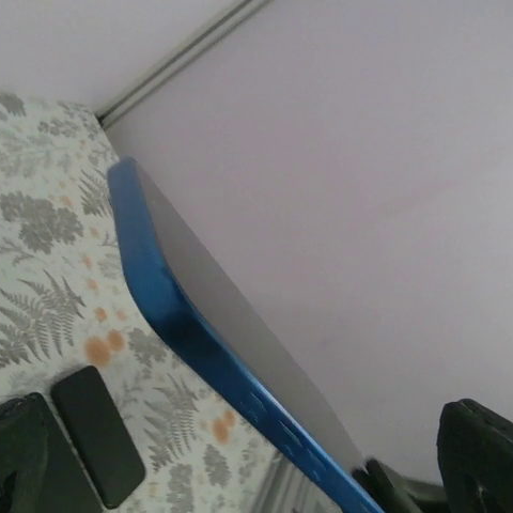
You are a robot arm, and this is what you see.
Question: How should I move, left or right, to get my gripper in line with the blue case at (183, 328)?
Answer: Left.

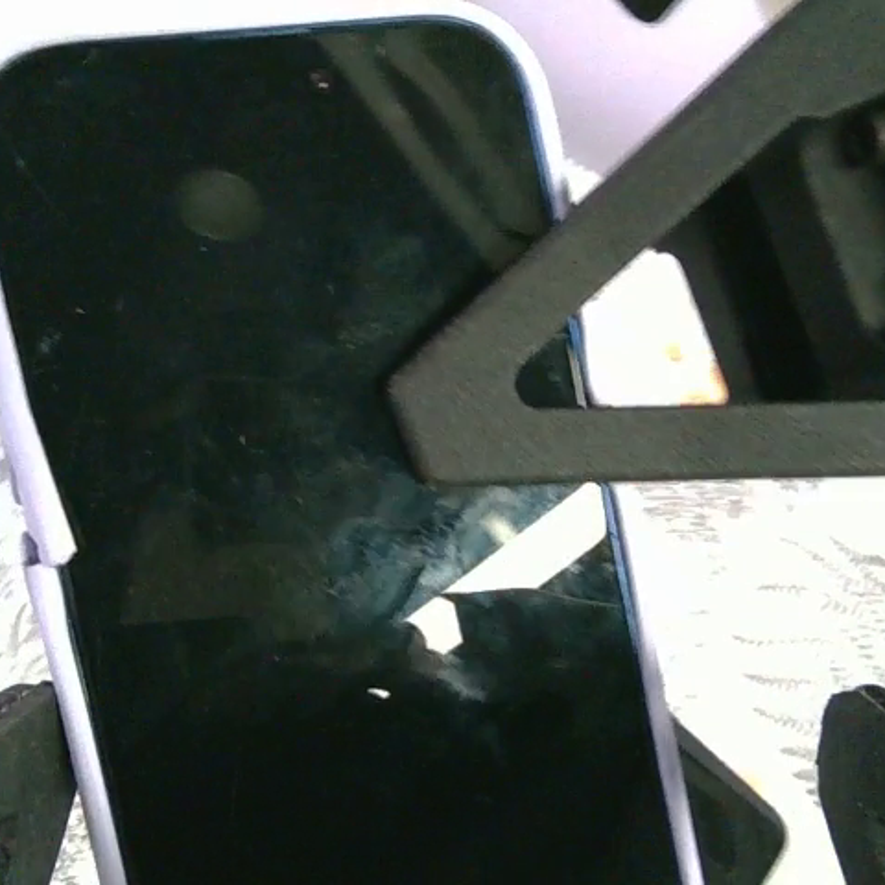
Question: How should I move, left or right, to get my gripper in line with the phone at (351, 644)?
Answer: Left.

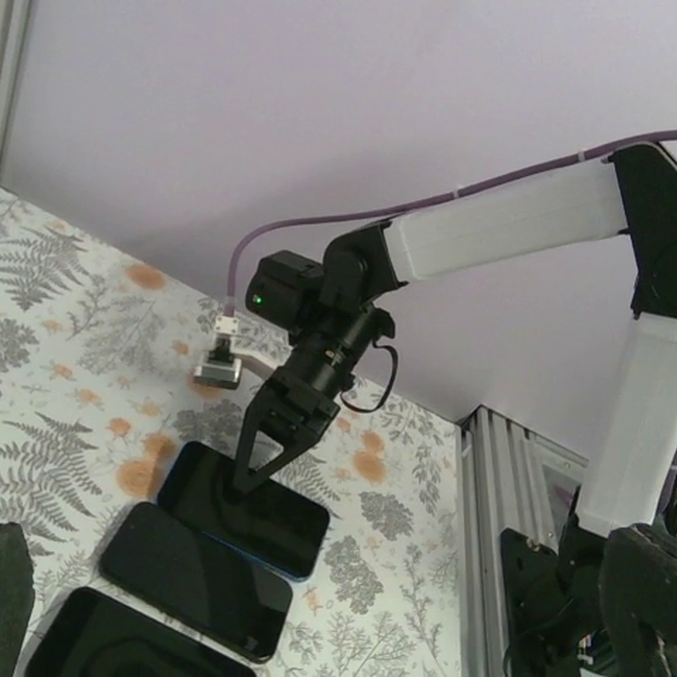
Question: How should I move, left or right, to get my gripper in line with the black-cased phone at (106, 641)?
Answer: Left.

